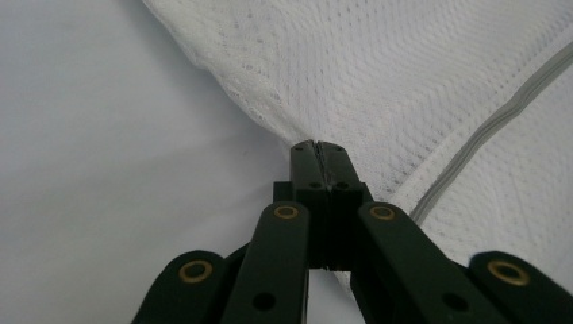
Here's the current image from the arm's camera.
Roughly how much farther back than pixel 362,205 is pixel 46,240? Report lengths in meters.
=> by 0.034 meters
the depth at pixel 18,177? Report lengths in meters.
=> Approximately 0.114 meters.
camera to pixel 376,172 distance pls
Report lengths in meters.
=> 0.169 meters.
